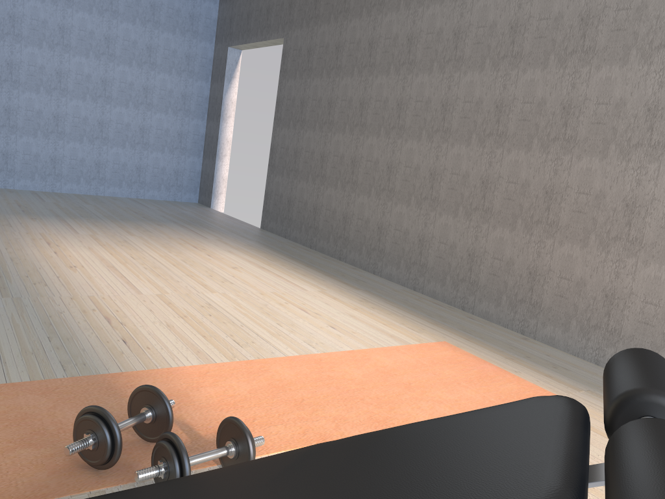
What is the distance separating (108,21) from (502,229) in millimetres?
5529

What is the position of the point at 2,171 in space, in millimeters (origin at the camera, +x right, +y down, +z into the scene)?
(-3762, -886, 6573)

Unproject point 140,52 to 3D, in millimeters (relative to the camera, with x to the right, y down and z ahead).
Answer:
(-2373, -2437, 7120)

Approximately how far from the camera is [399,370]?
2.65 metres

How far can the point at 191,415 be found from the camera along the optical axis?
1942mm

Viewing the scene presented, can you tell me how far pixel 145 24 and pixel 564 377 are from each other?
642 centimetres

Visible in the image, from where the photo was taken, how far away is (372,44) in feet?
16.0

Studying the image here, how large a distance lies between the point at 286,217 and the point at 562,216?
3188mm

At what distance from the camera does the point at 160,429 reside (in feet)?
5.58

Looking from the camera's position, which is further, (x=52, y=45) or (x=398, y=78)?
(x=52, y=45)

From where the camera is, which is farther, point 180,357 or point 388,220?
point 388,220

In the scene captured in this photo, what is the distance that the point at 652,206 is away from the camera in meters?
2.95

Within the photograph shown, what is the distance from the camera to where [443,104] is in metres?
4.18

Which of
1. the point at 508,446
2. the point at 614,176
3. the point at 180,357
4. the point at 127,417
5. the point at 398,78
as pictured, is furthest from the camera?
the point at 398,78

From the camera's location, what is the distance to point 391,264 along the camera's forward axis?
15.1 ft

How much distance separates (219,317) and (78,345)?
2.61 feet

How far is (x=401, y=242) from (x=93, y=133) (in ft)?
14.7

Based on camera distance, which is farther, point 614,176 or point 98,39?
point 98,39

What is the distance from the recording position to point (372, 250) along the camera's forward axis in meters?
4.81

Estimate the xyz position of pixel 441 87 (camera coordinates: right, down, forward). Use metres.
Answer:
(0.80, -1.18, 4.19)

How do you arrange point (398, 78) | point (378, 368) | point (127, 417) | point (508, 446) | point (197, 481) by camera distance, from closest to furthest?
point (508, 446) < point (197, 481) < point (127, 417) < point (378, 368) < point (398, 78)

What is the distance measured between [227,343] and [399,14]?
10.4 ft

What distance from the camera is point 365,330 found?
320 cm
